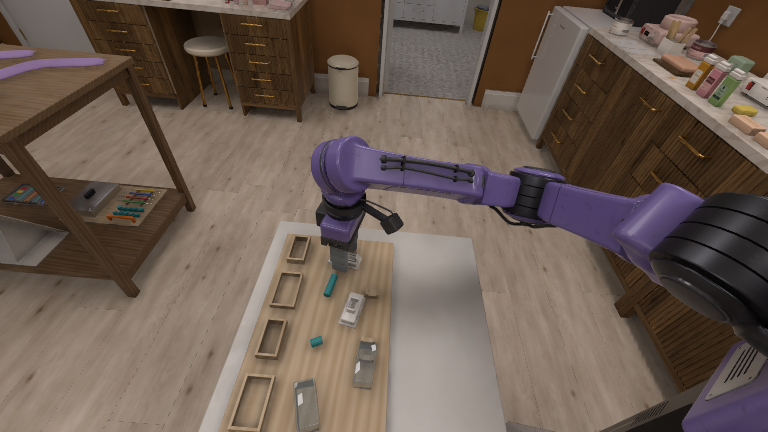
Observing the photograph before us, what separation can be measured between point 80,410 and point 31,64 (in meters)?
1.236

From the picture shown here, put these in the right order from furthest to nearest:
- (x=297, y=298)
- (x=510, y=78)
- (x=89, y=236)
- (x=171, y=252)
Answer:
(x=510, y=78)
(x=171, y=252)
(x=89, y=236)
(x=297, y=298)

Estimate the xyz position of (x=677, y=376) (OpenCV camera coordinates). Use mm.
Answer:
(1122, 613, 1265)

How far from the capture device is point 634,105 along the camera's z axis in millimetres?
1615

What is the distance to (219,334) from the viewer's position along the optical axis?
137.7cm

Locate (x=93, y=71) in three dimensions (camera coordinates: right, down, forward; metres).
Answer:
(-1.048, -0.521, 1.194)

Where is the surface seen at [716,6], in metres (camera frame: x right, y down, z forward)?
(1.856, -1.170, 1.848)

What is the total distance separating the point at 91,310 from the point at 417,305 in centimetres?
155.7

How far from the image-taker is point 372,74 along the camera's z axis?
290.5 centimetres

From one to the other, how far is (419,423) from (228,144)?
2.341 meters

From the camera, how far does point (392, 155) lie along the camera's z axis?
48.1 centimetres

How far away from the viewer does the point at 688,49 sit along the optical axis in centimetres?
183.1

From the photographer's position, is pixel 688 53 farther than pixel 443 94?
No

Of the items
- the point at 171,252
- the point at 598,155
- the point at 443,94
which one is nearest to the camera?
the point at 171,252

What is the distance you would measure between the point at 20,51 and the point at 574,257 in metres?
2.637

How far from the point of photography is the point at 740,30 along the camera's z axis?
1707 mm

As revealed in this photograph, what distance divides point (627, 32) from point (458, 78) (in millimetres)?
1751

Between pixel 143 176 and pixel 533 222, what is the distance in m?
2.291

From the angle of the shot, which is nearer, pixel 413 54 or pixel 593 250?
pixel 593 250

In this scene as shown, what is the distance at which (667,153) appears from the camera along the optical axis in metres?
1.401

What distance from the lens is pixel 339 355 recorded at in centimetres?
51.3

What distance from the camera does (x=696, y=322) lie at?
1.213 m

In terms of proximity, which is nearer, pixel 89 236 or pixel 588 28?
pixel 89 236
